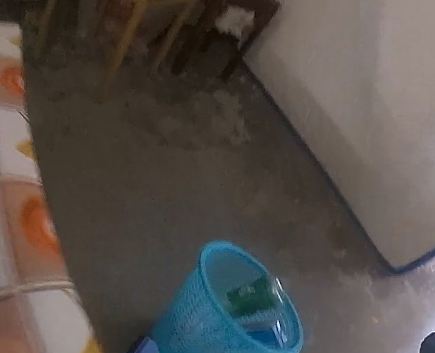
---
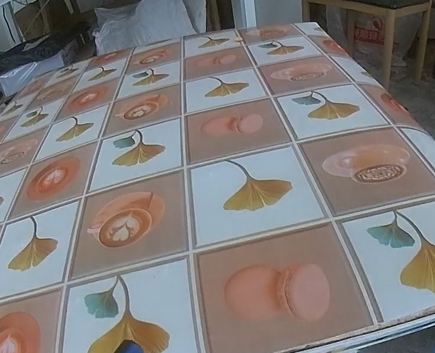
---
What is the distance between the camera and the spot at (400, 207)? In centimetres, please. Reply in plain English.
The spot at (400, 207) is at a depth of 22.7 cm.
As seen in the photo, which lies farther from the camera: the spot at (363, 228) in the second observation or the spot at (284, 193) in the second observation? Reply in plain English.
For the spot at (363, 228) in the second observation versus the spot at (284, 193) in the second observation, the deeper object is the spot at (284, 193) in the second observation.
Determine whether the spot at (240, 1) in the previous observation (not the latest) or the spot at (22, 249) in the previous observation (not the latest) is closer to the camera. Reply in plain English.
Measured from the camera, the closer of the spot at (240, 1) in the previous observation (not the latest) and the spot at (22, 249) in the previous observation (not the latest) is the spot at (22, 249) in the previous observation (not the latest).
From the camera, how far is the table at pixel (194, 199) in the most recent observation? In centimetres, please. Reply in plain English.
Relative to the camera, the table at pixel (194, 199) in the most recent observation sits at a depth of 27.8 cm.
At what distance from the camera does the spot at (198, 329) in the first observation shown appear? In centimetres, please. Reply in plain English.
The depth of the spot at (198, 329) in the first observation shown is 55.5 cm.
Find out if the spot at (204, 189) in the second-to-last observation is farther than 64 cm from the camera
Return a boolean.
true
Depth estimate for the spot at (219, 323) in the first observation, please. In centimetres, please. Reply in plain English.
The distance from the camera to the spot at (219, 323) in the first observation is 52.2 cm.
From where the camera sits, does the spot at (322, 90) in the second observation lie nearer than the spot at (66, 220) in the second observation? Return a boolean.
false
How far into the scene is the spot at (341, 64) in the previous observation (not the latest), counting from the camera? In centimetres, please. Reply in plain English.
From where the picture was taken, the spot at (341, 64) in the previous observation (not the latest) is about 143.3 cm away.
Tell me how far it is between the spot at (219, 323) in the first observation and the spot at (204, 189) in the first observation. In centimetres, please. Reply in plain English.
A string stretched from the spot at (219, 323) in the first observation to the spot at (204, 189) in the first observation would measure 60.1 cm.
